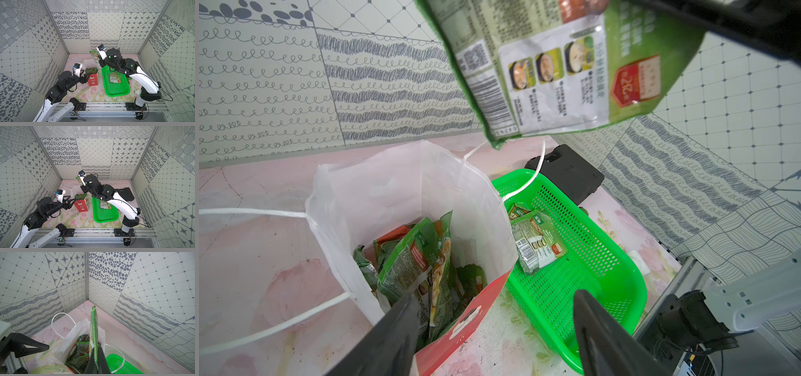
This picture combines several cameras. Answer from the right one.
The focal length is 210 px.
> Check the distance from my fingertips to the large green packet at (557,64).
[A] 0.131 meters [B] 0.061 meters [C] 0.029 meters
A
